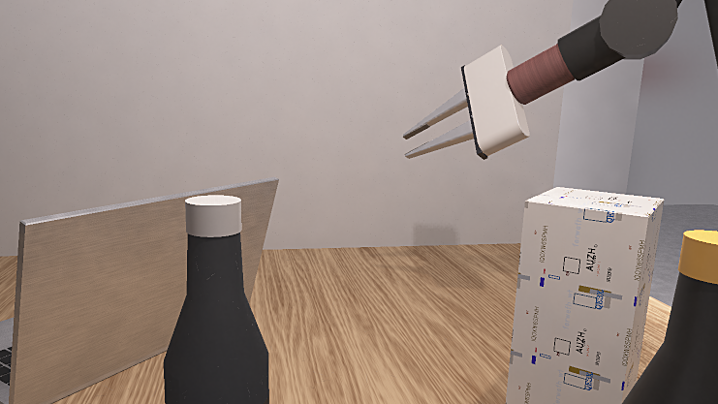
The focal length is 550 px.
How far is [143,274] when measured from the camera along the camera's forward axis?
0.533 meters

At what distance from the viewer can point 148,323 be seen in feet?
1.863

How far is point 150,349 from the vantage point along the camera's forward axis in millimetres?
587

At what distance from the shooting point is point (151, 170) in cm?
96.0

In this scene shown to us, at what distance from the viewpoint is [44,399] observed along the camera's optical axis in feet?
1.603

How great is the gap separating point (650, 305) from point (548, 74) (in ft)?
1.392

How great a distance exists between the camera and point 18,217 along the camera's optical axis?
92.8cm

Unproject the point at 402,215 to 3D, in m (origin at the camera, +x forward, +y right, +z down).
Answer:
(1.076, 0.085, 0.027)

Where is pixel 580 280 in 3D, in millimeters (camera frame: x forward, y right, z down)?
(370, 147, 52)

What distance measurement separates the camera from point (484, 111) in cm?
63.6

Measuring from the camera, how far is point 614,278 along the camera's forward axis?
1.175 feet

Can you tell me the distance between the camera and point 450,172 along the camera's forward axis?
3.543 ft

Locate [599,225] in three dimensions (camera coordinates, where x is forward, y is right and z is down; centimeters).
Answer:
(35.9, 15.4, 1.5)

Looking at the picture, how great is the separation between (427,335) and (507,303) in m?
0.176
